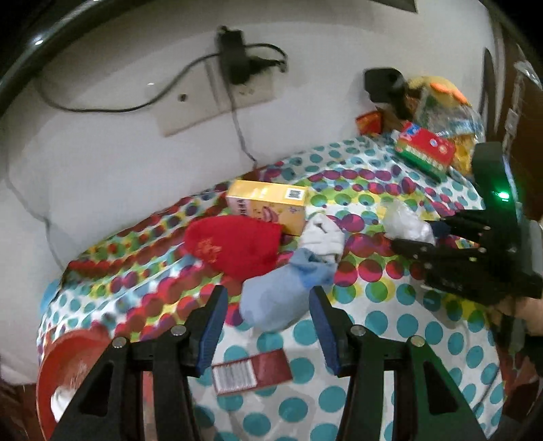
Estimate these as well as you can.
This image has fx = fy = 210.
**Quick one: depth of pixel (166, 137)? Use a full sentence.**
Seen from the camera, pixel (166, 137) lies at a depth of 23.9 cm.

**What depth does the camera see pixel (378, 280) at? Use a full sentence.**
The camera sees pixel (378, 280) at a depth of 19.0 cm.

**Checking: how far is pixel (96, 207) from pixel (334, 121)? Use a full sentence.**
The 3D distance between pixel (96, 207) and pixel (334, 121) comes to 44.2 cm.

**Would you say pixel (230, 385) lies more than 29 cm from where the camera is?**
No

